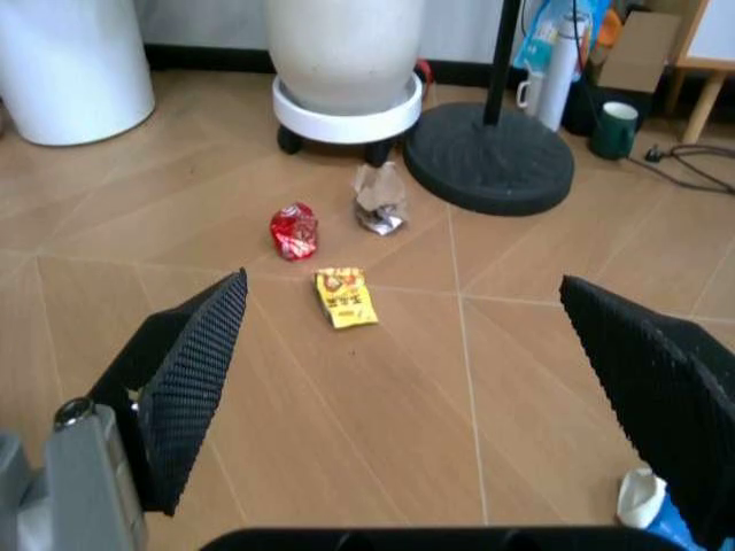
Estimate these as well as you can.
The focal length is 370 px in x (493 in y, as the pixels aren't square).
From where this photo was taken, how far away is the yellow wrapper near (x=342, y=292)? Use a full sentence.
The camera is separated from the yellow wrapper near (x=342, y=292) by 62.7 cm.
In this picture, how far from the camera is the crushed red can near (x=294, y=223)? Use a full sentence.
From the lens, the crushed red can near (x=294, y=223) is about 69.9 cm away.
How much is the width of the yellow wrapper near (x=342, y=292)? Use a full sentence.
The physical width of the yellow wrapper near (x=342, y=292) comes out to 8.4 cm.
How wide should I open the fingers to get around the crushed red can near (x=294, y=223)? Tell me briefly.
The crushed red can near (x=294, y=223) measures 8.4 cm across.
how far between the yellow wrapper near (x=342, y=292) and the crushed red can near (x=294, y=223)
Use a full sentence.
The distance of the yellow wrapper near (x=342, y=292) from the crushed red can near (x=294, y=223) is about 15.2 cm.
